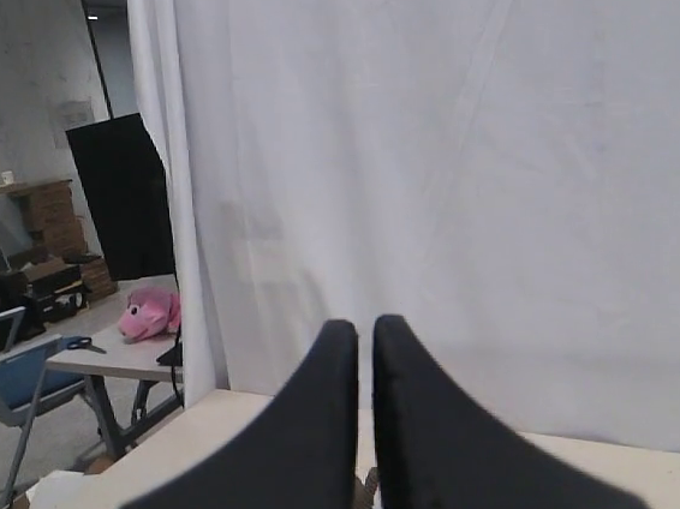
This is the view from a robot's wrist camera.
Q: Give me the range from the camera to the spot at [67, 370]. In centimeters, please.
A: 144.4
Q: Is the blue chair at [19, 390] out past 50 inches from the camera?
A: Yes
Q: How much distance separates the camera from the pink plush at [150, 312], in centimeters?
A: 144.0
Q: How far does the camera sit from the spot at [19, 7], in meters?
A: 4.243
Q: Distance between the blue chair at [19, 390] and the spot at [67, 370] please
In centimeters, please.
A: 72.1
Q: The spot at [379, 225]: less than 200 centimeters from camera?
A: Yes
